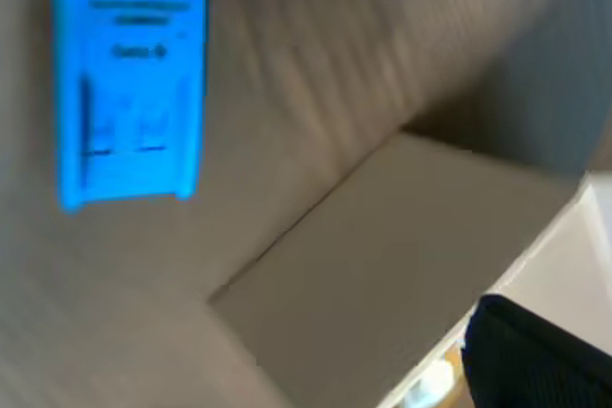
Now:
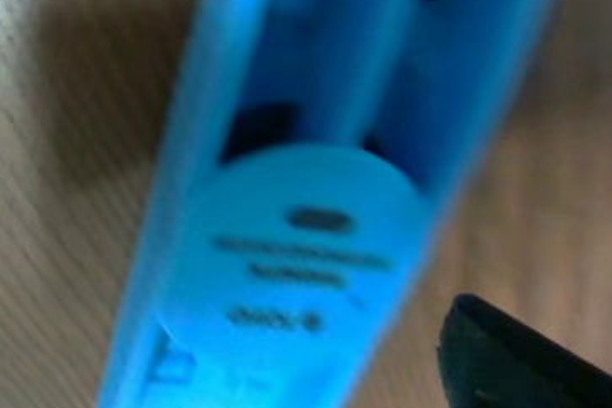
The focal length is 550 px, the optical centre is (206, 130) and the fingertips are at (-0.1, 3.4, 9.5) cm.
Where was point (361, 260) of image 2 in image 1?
[171, 5]
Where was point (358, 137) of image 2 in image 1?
out of view
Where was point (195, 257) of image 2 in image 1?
[83, 15]
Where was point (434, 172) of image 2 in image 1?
out of view
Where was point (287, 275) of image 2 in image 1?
[135, 21]
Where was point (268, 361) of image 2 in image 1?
[148, 83]
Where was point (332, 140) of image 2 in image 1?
out of view
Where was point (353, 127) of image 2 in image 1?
out of view
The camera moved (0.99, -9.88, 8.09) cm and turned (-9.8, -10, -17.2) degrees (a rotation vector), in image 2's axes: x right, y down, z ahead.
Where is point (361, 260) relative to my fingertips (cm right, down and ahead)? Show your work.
In image 1: (171, 5)
Lens distortion: small
With the camera's turn undone = (171, 5) rotated by (9.8, 10, 17.2) degrees = (323, -90)
Disparity in y = -90 - 260 = -350 px
Pixels from centre = -90 - 130 = -220 px
Depth = (focal length · move down - pixels from centre · move ahead) / disparity = (550 · (-9.88) - (-220) · 8.09) / (-350) = (-5434 - (-1779.8)) / (-350) = -3654.2 / (-350) = 10.4 cm
Right of the camera = (x - centre x) · depth / focal length = (361 - 206) · 10.4 / 550 = 2.9 cm
Down from the camera = (y - centre y) · depth / focal length = (260 - 130) · 10.4 / 550 = 2.5 cm
Offset = (right, down, depth) - fingertips = (2.9, 2.5, 10.4) - (-0.1, 3.4, 9.5) = (3.0, -0.9, 0.9) cm
Would closing now pinch that exact spot? maybe
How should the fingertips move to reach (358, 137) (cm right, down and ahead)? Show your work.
In image 1: out of view, so can't triangulate
Depth ≈ 9.6 cm
Right of the camera = (x - centre x) · depth / focal length = (358 - 206) · 9.6 / 550 = 2.7 cm
Down from the camera = (y - centre y) · depth / focal length = (137 - 130) · 9.6 / 550 = 0.1 cm
Offset = (right, down, depth) - fingertips = (2.7, 0.1, 9.6) - (-0.1, 3.4, 9.5) = (2.8, -3.3, 0.1) cm
Would closing now pinch that exact spot? no
